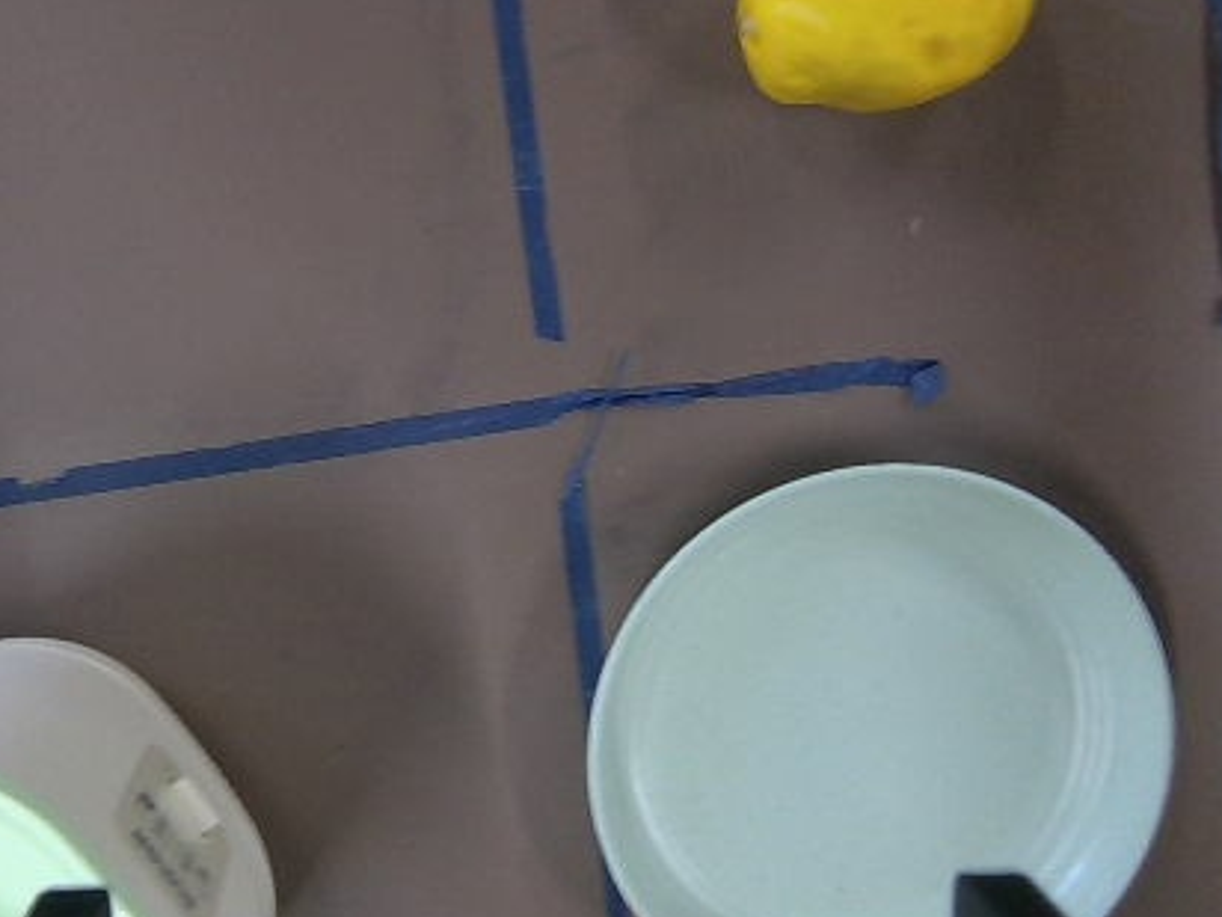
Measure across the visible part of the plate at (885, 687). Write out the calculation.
True size ≈ 20.1 cm
Edge pixels: (620, 891), (1134, 589)
Apparent size = √((1134 - 620)² + (891 - 589)²) = 596 px
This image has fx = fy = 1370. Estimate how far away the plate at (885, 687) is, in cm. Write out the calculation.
Depth = focal length × true size / apparent size = 1370 × 20.1 / 596 = 46.2 cm
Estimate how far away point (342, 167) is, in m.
0.461
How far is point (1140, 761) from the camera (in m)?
0.466
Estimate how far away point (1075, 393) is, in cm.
47.2
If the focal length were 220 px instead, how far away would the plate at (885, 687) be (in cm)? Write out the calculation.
Depth = focal length × true size / apparent size = 220 × 20.1 / 596 = 7.4 cm
